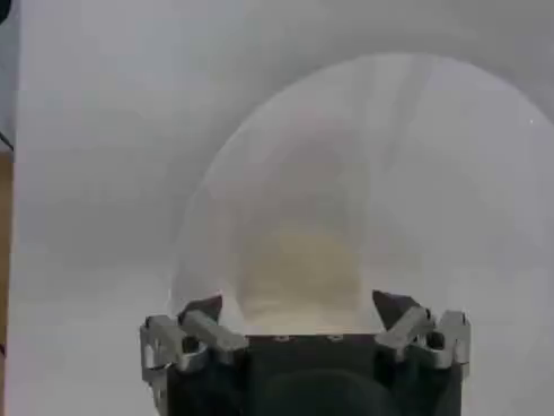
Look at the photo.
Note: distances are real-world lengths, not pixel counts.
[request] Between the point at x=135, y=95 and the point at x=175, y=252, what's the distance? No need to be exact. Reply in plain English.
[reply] The real-world distance between the point at x=135, y=95 and the point at x=175, y=252 is approximately 10 cm.
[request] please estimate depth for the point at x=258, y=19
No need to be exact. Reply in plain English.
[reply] The point at x=258, y=19 lies at roughly 24 cm from the camera.
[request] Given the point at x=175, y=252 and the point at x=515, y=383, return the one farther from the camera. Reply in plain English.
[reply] Of the point at x=175, y=252 and the point at x=515, y=383, the one farther from the camera is the point at x=515, y=383.
